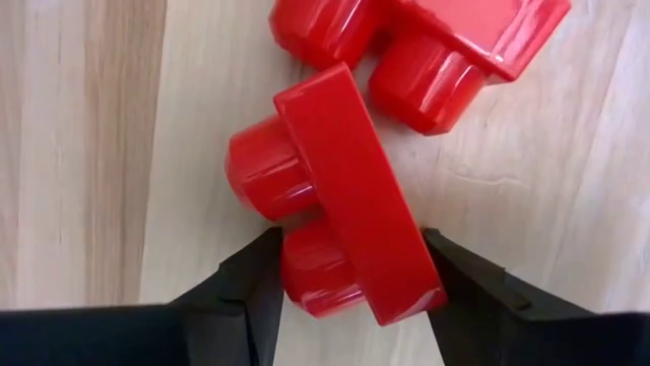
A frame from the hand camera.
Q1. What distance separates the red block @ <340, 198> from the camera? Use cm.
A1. 7.7 cm

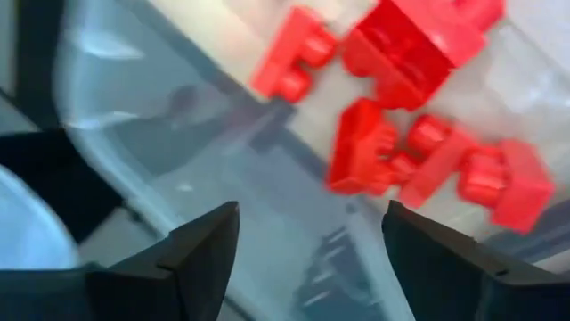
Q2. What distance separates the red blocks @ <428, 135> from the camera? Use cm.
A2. 19.5 cm

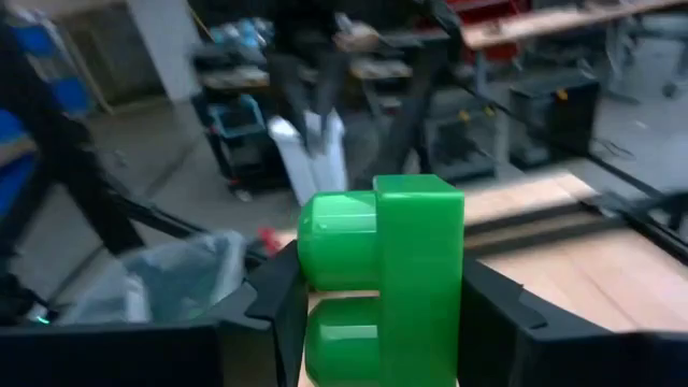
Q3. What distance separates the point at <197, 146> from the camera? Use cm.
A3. 370.6 cm

